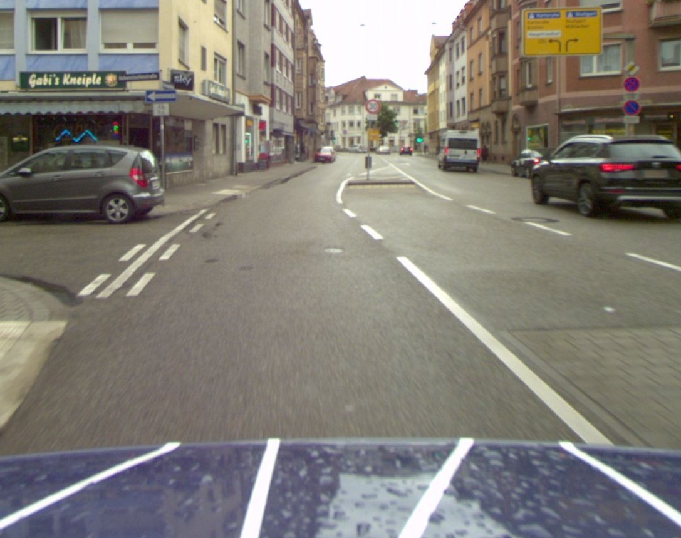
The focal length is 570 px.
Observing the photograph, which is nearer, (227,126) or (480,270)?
(480,270)

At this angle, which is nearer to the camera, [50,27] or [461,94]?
[50,27]

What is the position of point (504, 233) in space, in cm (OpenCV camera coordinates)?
(331, -79, 1235)

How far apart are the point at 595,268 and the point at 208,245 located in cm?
592

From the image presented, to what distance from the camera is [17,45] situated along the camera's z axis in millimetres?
15022

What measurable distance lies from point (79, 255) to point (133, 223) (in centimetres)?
396

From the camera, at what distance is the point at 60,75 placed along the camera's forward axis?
1546 cm

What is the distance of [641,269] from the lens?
9066 millimetres

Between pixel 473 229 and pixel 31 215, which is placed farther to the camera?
pixel 473 229

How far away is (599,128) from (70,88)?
24413 mm

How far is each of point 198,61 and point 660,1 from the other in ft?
74.4

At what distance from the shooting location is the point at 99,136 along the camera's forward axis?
63.9 feet

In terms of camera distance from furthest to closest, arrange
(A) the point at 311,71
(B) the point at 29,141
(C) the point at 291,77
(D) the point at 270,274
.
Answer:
(A) the point at 311,71
(C) the point at 291,77
(B) the point at 29,141
(D) the point at 270,274

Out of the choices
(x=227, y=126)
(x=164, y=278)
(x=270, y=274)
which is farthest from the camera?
(x=227, y=126)

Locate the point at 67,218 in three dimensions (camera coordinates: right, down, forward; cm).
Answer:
(-543, -95, 1079)

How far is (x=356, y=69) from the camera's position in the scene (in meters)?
22.0

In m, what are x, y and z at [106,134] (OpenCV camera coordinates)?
(-8.91, -4.97, 20.18)

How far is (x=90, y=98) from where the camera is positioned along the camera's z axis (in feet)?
47.3

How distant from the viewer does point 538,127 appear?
35.8m

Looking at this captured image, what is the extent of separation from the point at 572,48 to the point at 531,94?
1475 centimetres

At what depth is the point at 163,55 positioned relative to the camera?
15669mm

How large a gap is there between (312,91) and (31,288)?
192 feet

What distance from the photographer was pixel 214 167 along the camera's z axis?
946 inches
